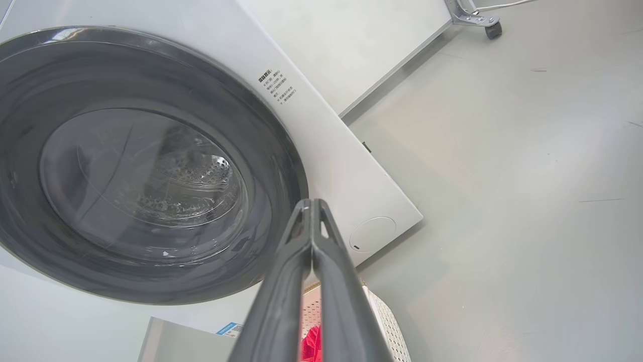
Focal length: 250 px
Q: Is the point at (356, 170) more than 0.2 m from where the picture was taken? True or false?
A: true
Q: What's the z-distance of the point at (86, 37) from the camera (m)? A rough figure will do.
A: It's 0.26 m away.
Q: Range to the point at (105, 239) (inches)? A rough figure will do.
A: About 18 in.
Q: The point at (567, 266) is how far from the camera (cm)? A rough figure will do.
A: Roughly 38 cm from the viewpoint.
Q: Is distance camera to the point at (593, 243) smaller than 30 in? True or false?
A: true
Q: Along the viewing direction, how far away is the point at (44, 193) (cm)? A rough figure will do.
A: Estimated at 36 cm.
